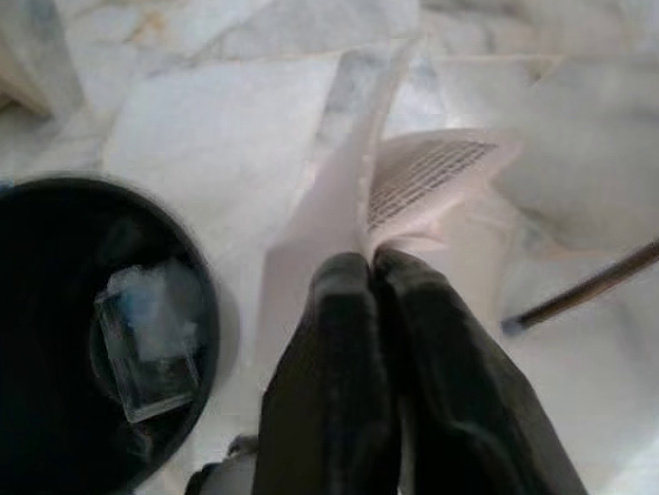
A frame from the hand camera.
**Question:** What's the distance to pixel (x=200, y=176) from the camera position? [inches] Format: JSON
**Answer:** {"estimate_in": 28.9}

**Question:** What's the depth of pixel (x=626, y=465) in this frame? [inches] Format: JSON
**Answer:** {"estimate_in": 27.6}

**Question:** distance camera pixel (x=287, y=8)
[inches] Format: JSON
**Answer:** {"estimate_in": 30.2}

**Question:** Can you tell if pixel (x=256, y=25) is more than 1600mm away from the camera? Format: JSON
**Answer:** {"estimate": false}

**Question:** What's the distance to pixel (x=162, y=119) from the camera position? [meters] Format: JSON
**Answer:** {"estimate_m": 0.752}

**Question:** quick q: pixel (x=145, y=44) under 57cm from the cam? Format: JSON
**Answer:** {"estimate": false}

